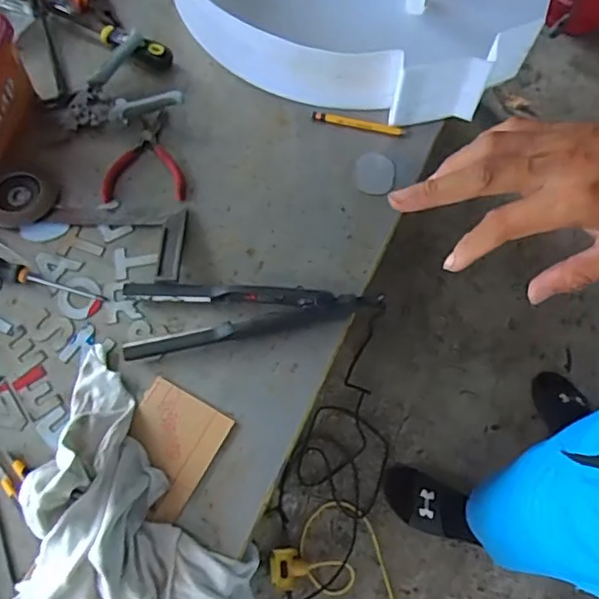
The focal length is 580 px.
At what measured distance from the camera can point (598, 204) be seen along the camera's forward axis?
0.330 meters

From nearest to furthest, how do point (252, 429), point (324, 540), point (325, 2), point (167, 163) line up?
1. point (252, 429)
2. point (167, 163)
3. point (325, 2)
4. point (324, 540)

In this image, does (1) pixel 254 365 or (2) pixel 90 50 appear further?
(2) pixel 90 50

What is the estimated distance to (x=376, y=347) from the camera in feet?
4.696

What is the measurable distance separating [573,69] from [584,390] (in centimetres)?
102.6

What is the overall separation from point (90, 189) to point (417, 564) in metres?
1.056

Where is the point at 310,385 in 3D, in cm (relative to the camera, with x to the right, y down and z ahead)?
(1.3, 9.7, 66.3)

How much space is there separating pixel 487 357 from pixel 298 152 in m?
0.902

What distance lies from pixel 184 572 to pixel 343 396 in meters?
0.848

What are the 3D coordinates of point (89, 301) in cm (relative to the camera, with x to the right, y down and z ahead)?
(-24.9, 0.2, 69.1)

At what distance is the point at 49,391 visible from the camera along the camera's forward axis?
657 millimetres

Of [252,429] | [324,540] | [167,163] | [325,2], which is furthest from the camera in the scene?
[324,540]

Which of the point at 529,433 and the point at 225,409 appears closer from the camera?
the point at 225,409

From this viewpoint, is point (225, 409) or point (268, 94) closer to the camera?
point (225, 409)

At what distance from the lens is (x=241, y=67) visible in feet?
2.573

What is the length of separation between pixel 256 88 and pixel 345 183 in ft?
0.630

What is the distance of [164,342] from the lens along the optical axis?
2.167 feet

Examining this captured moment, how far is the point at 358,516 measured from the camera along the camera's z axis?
1327 millimetres

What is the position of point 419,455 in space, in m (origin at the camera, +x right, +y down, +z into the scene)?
(0.282, 0.368, 1.376)

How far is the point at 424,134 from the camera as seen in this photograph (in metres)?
0.786

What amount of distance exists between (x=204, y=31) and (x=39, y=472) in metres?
0.596

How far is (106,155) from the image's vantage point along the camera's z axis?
30.29 inches

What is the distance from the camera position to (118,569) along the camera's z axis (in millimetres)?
554
